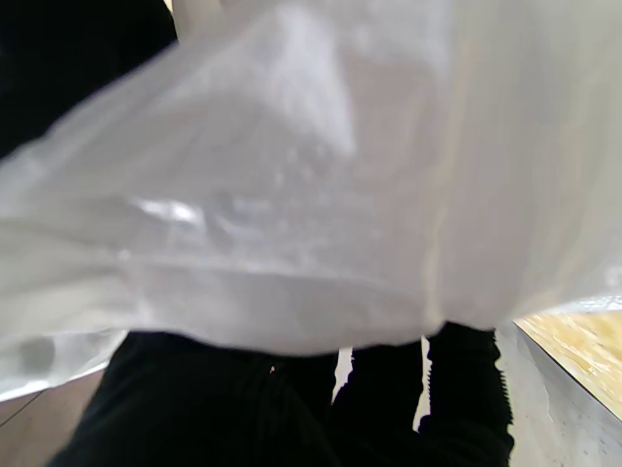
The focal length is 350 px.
* **distance from camera to the spot at (x=559, y=442):** 53.9 cm.
* **camera range to the spot at (x=595, y=384):** 47.9 cm.
* **the spot at (x=538, y=370) distance from viewpoint:** 56.6 cm.
* **the spot at (x=564, y=322) ↔ the spot at (x=538, y=370) distance:** 18.1 cm.
